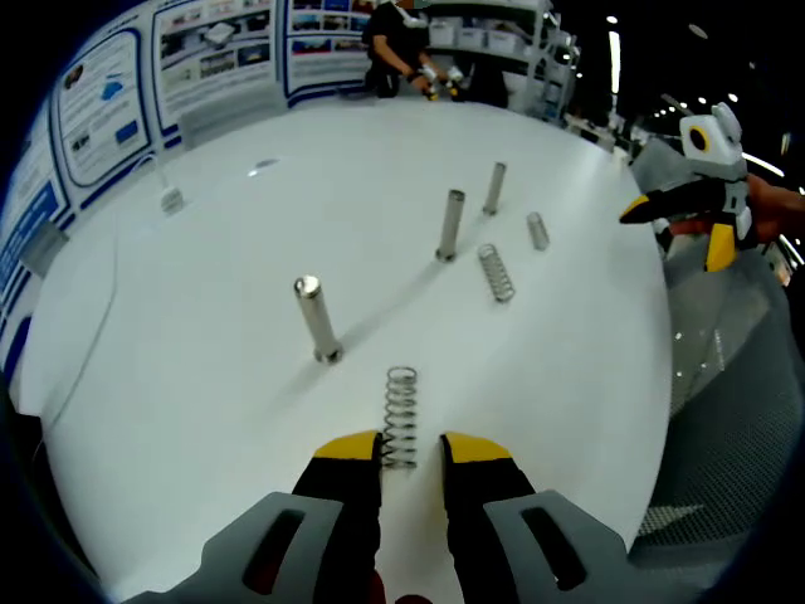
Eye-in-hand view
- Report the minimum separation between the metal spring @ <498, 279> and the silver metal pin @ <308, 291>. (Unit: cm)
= 10.9
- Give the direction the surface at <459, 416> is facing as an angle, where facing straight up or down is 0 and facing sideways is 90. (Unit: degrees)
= 0
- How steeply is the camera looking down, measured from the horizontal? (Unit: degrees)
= 49
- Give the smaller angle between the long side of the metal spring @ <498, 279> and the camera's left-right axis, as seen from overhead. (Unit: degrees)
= 86
